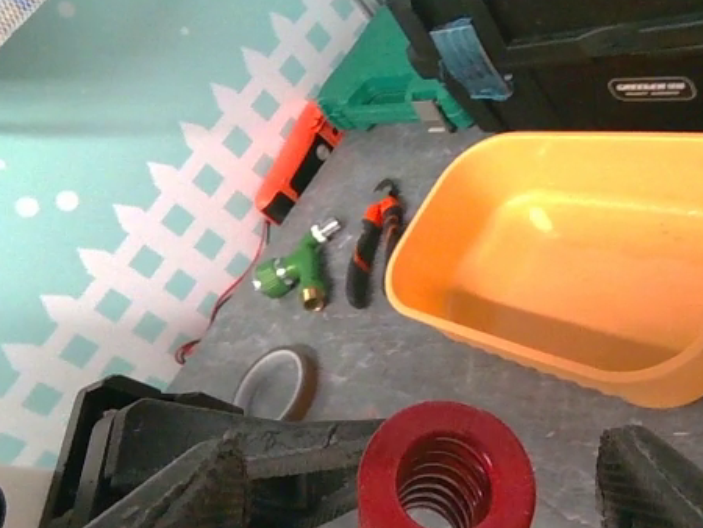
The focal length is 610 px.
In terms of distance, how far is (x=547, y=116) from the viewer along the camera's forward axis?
1.574ft

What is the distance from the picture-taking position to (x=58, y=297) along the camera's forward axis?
0.655 m

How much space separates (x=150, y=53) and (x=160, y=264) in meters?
0.231

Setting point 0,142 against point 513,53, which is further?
point 0,142

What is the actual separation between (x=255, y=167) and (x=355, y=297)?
289mm

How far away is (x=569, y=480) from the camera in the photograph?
0.342 meters

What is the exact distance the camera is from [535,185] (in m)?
0.461

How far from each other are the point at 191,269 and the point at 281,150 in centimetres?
18.4

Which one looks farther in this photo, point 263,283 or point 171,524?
point 263,283

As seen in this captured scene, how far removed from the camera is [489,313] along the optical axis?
0.445 metres

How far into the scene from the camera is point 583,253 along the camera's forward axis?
419 mm

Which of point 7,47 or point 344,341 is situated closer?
point 344,341

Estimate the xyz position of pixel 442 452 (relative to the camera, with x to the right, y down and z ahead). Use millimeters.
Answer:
(14, 29, 94)

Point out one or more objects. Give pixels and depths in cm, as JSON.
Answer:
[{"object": "spring", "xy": [446, 485], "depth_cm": 10.2}]

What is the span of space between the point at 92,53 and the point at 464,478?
25.74 inches

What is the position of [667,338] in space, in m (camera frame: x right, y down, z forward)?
(0.188, 0.044, 0.345)

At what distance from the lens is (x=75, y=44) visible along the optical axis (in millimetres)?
622

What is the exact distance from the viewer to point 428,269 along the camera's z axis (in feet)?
1.547
